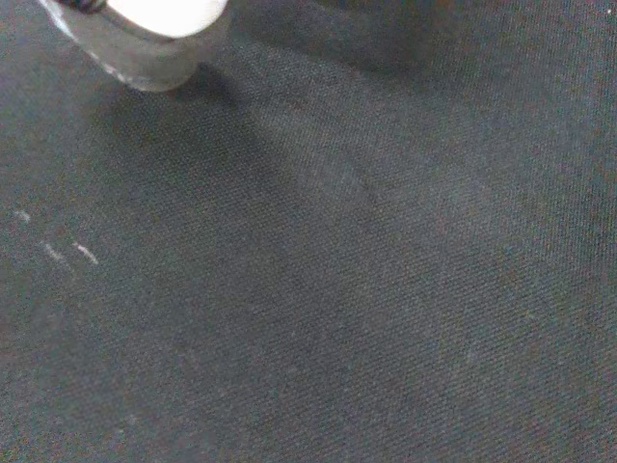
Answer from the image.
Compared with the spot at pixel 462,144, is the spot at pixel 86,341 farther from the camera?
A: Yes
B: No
B
